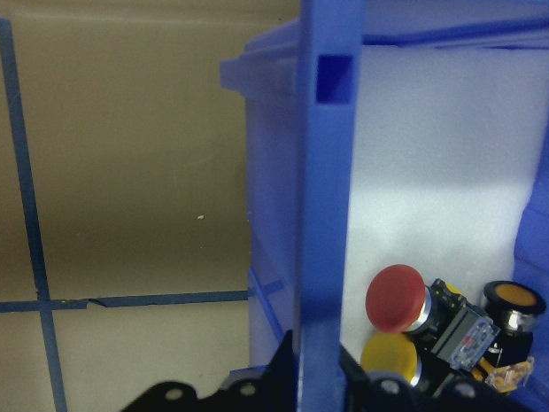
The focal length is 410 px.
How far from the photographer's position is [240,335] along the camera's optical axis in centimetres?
39.3

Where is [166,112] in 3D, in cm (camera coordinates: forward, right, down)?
(33.1, -8.7, -7.5)

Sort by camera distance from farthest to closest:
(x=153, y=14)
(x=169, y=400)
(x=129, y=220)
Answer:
(x=129, y=220), (x=153, y=14), (x=169, y=400)

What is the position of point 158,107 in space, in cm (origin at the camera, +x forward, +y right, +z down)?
(32.9, -9.2, -7.9)

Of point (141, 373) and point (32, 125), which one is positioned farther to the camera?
point (141, 373)

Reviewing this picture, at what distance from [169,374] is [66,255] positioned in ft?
0.876

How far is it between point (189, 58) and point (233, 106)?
0.050 metres

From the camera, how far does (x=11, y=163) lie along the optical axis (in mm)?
324

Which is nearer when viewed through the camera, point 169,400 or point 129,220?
point 169,400

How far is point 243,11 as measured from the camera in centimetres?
31.9

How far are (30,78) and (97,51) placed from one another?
0.177 ft

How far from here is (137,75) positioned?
32.0cm

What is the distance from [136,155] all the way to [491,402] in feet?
0.983

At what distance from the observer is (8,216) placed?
334 mm

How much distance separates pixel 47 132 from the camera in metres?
0.322

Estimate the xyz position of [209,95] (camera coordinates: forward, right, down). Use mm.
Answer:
(332, -53, -89)

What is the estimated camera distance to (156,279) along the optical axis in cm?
36.7

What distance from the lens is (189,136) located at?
33.8 centimetres

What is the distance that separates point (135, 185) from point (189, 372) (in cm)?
18.9

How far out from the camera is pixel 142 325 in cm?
37.7

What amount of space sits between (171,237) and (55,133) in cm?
12.3

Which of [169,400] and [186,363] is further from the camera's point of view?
[186,363]

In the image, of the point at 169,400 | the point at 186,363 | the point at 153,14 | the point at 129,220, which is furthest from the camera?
the point at 186,363
